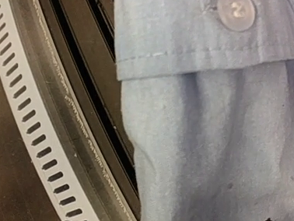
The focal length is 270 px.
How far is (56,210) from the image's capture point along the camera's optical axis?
208mm

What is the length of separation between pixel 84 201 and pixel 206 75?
0.165m

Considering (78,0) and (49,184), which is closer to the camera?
(78,0)

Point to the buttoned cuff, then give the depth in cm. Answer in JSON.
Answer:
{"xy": [236, 9], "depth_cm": 6.3}

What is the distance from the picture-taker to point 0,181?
229mm

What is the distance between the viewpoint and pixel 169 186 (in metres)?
0.072

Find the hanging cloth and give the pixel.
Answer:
(236, 171)

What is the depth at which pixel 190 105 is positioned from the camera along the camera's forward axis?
0.222 feet

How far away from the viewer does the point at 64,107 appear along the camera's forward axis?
0.194m

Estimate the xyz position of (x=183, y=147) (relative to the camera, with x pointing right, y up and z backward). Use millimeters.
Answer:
(10, -10, -70)

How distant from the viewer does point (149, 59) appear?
0.063 m

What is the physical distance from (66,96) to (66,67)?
0.022 metres

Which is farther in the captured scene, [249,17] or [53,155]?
[53,155]

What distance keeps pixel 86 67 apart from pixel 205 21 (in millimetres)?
140

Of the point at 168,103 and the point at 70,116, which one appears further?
the point at 70,116

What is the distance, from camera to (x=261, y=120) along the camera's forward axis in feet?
0.281

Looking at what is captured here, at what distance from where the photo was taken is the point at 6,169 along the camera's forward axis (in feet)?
0.735

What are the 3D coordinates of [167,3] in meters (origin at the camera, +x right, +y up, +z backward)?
(0.005, 0.025, -0.060)

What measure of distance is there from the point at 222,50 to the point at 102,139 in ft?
0.456
